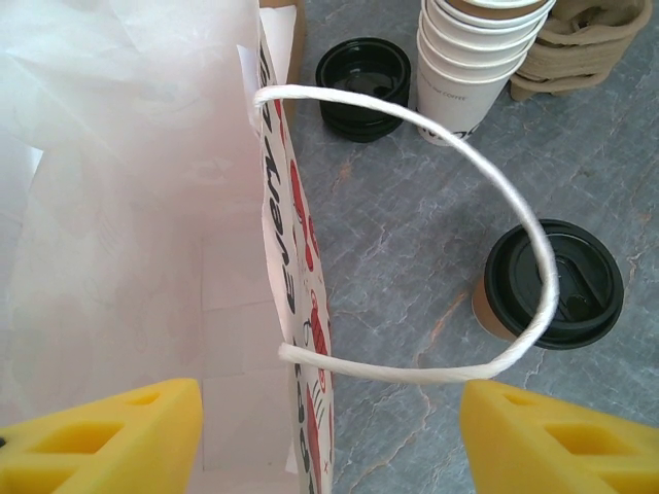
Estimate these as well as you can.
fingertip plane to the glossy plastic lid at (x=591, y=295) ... 15 cm
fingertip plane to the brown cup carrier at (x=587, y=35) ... 30 cm
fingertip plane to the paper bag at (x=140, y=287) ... 16 cm
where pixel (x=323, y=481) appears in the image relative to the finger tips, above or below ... below
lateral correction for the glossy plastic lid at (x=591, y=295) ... right
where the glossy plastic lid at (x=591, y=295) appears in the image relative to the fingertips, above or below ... above
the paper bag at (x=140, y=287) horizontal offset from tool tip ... left 13 cm
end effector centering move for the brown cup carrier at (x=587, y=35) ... right 21 cm; up 9 cm
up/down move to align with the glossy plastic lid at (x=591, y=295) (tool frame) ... down 7 cm
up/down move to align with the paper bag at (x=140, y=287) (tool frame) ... down 7 cm
